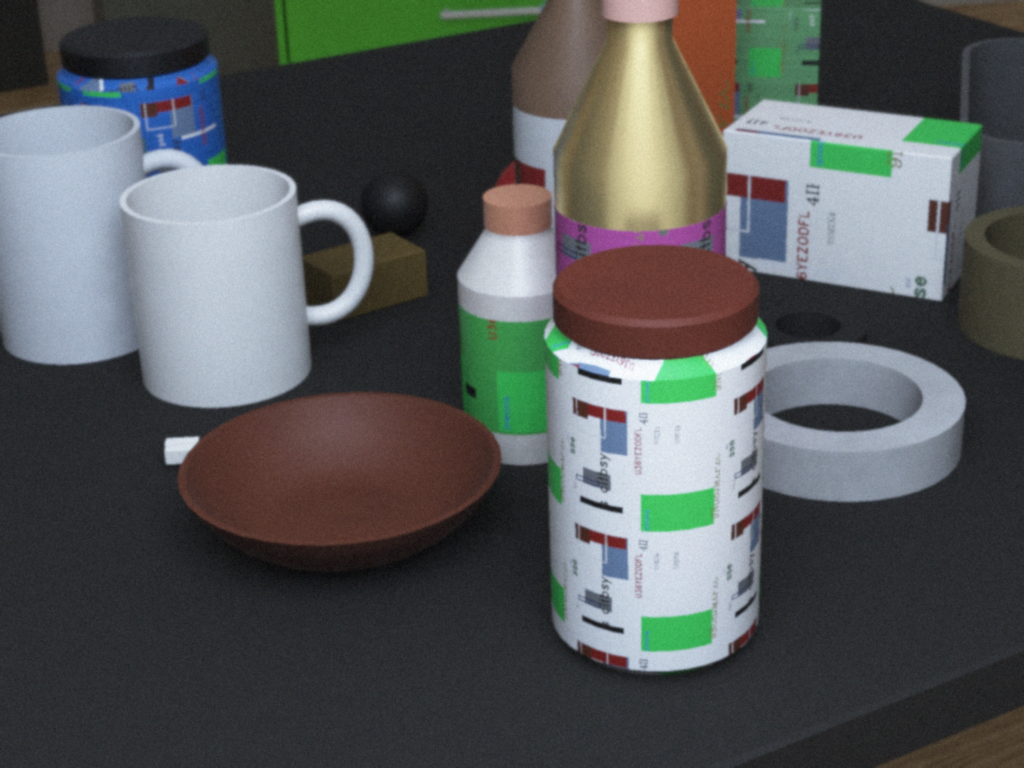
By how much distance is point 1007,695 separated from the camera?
694 millimetres

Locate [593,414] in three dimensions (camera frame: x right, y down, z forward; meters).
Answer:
(0.028, 0.010, 0.634)

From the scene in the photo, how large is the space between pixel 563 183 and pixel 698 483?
0.152 metres

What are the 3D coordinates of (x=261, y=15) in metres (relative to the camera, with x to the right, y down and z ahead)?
(-0.505, -0.743, 3.720)

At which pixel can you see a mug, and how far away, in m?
(69, 231), 0.914 m

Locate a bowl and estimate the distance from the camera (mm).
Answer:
(340, 478), 814 mm

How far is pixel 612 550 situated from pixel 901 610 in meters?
0.133

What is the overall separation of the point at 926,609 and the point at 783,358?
0.608 ft

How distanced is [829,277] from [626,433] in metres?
0.404

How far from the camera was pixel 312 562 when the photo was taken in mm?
720

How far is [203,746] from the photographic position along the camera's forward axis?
0.649 metres

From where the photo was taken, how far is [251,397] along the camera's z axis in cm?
89.5

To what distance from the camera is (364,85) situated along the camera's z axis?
54.27 inches

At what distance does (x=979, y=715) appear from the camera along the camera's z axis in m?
0.690

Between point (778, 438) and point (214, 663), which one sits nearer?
point (214, 663)

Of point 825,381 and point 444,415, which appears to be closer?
point 444,415

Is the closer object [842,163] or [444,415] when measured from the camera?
[444,415]

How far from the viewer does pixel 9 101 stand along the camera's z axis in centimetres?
377.3

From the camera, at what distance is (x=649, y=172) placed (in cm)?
70.8
